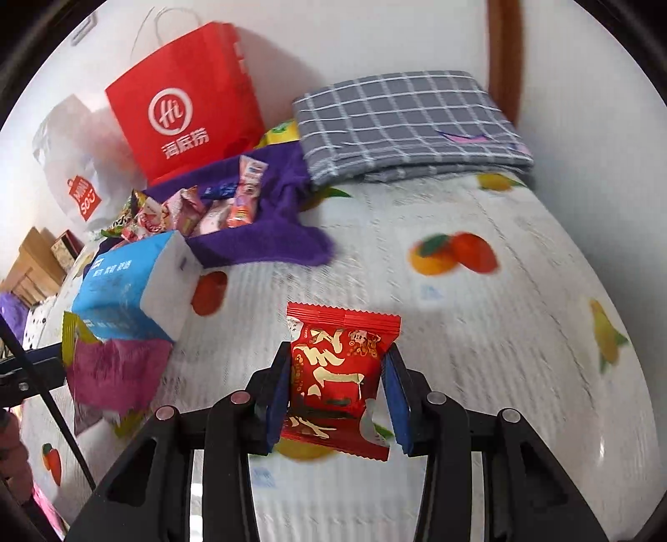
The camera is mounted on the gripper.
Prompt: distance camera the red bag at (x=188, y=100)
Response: 25.9 centimeters.

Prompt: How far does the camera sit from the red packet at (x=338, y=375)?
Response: 9.7 centimeters.

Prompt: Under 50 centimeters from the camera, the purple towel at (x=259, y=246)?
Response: Yes.

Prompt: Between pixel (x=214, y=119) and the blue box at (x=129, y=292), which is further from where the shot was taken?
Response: Pixel (x=214, y=119).

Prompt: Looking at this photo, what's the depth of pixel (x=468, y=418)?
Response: 6.4 centimeters.

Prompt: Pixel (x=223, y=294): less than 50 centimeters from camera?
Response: Yes.

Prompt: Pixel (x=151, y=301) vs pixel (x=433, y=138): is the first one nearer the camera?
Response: Yes.

